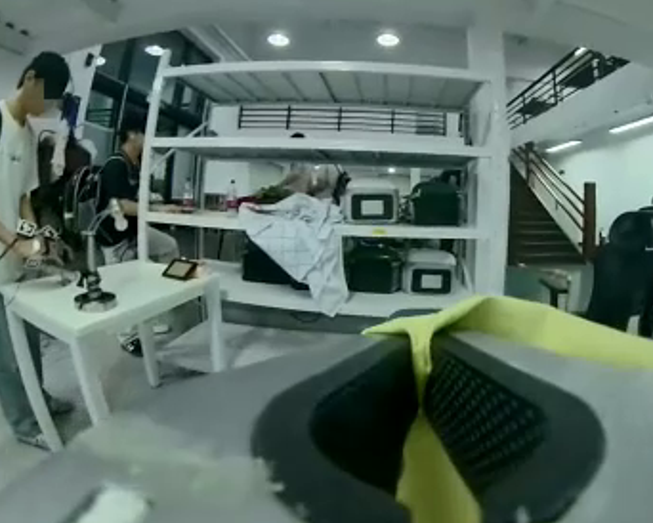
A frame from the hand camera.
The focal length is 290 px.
Relative to the camera, is the spot at (x=636, y=117) nearer than the spot at (x=596, y=256)?
=> No
Depth-wise, the spot at (x=254, y=308) or the spot at (x=484, y=231): which comes first?
=> The spot at (x=484, y=231)
Tell me the distance between the camera and the spot at (x=321, y=65).
=> 1.30 m
Is distance camera to the spot at (x=361, y=256) smaller than 2 m?
=> Yes
Determine the distance from the spot at (x=321, y=65) to the spot at (x=606, y=50).
=> 2.38 m
Give me the range from the camera to the spot at (x=606, y=50).
=> 1.20 m
